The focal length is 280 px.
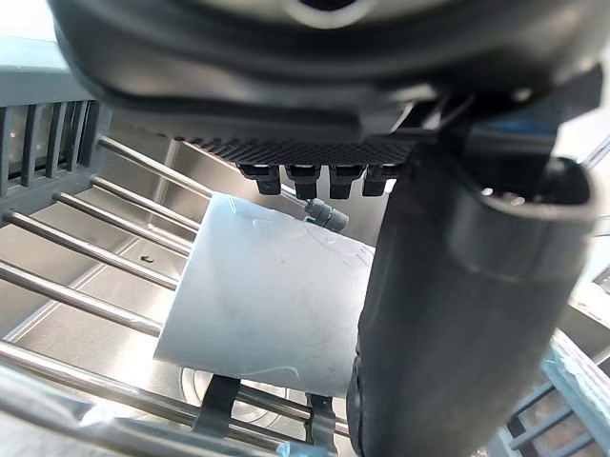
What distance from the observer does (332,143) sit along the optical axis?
6.2cm

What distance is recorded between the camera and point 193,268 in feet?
0.332

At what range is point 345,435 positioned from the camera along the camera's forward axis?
0.104m

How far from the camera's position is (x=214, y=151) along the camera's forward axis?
7.6 cm

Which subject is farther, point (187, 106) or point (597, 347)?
point (597, 347)

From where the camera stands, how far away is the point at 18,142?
0.479ft

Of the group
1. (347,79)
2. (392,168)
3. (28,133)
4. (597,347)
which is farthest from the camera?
(597,347)

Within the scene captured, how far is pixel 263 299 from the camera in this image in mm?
104

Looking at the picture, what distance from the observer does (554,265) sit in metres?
0.045

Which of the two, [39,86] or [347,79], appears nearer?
[347,79]

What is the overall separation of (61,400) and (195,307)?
4.6 centimetres

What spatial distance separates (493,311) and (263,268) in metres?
0.076

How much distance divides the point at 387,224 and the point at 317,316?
59mm

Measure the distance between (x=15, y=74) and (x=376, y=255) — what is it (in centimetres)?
19.3

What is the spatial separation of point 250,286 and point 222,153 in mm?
48

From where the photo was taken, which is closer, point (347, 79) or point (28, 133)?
point (347, 79)

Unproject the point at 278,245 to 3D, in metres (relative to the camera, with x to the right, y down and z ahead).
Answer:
(-0.015, 0.001, 0.112)

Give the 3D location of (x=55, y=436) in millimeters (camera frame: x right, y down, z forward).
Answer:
(-85, 63, 90)

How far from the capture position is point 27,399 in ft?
0.268

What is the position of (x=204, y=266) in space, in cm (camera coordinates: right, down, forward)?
(-4.0, 0.8, 10.2)

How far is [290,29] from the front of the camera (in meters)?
0.041

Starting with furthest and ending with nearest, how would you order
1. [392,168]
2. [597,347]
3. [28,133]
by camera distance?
1. [597,347]
2. [28,133]
3. [392,168]

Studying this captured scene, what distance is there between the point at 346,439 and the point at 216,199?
0.342 feet
